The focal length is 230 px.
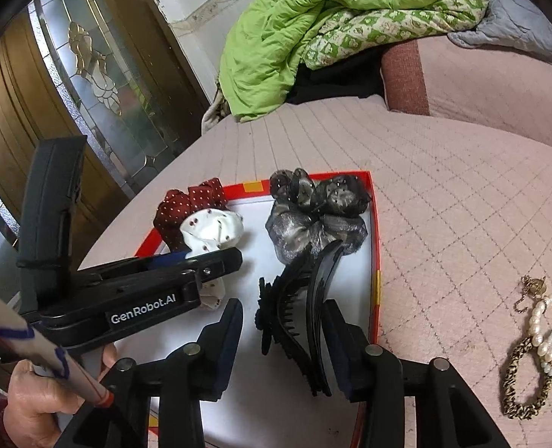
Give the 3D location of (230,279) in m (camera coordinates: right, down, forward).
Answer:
(-0.042, 0.050, 0.207)

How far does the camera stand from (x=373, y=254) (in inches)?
6.47

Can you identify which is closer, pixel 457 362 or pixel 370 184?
pixel 457 362

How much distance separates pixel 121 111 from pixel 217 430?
3.453 ft

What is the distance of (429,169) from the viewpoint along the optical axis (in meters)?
0.235

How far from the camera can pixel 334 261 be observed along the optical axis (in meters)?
0.162

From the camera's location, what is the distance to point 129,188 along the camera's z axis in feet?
2.718

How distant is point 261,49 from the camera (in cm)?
47.1

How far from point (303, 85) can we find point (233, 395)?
64.1 centimetres

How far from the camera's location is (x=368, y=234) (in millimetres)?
191

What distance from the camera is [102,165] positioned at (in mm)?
713

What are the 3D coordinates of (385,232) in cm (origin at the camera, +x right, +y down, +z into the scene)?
(9.9, 0.6, 19.5)

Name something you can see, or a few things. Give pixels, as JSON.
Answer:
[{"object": "glass door", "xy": [95, 96]}, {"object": "black hair clip", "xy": [304, 316]}, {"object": "bracelets", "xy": [543, 343]}]

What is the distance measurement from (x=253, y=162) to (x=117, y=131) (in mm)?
746

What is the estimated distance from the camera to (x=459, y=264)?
0.469ft

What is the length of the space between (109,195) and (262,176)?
2.523 ft

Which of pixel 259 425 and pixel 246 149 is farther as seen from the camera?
pixel 246 149

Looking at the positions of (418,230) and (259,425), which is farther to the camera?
(418,230)
